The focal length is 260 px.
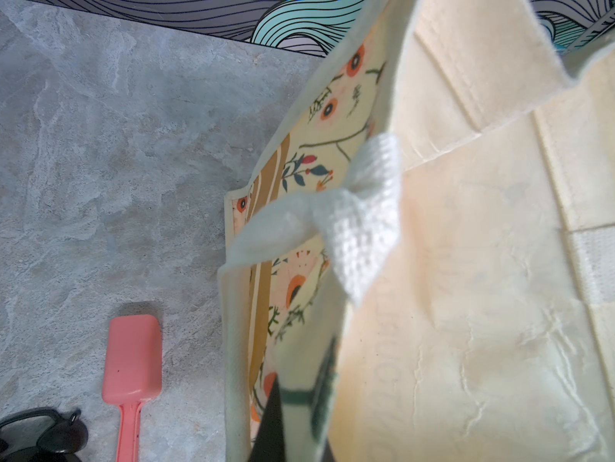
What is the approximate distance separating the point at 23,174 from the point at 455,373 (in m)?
0.487

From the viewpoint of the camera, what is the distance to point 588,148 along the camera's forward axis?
0.159 meters

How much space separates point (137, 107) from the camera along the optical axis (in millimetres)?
356

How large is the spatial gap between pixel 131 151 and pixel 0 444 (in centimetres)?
30.7

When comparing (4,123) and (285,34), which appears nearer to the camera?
(4,123)

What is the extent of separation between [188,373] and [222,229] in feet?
0.536

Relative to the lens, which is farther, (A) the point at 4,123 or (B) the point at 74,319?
(A) the point at 4,123

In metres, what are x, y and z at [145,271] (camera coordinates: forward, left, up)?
(0.292, 0.193, -0.045)

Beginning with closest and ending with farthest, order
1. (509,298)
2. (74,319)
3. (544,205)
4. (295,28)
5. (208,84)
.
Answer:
1. (544,205)
2. (509,298)
3. (74,319)
4. (208,84)
5. (295,28)

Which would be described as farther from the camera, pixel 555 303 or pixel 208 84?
pixel 208 84

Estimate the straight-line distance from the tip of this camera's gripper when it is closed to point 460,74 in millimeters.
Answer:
139

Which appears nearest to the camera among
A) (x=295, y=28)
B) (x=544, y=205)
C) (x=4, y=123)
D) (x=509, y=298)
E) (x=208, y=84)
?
(x=544, y=205)

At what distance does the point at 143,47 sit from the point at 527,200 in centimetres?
52.1

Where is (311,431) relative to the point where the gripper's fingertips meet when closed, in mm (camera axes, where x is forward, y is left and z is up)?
(-28, -9, 6)

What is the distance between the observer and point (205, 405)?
0.883 ft

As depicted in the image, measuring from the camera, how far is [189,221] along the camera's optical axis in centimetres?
32.8

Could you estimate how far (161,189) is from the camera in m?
0.329

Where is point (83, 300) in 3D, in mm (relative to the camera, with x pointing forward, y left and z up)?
(261, 245, -70)

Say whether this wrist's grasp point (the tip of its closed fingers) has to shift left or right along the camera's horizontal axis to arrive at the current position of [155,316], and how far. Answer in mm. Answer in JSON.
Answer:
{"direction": "left", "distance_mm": 166}

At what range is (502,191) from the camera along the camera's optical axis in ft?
0.642

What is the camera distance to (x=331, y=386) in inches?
2.53

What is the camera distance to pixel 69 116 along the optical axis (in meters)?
0.320

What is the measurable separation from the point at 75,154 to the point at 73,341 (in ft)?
0.702

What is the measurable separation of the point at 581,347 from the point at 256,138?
0.406 metres

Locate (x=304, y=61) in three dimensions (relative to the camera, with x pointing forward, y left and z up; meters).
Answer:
(0.502, 0.008, 0.301)

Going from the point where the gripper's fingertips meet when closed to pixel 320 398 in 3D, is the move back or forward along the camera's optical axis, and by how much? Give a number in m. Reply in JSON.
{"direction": "back", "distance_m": 0.028}

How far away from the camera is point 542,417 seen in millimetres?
196
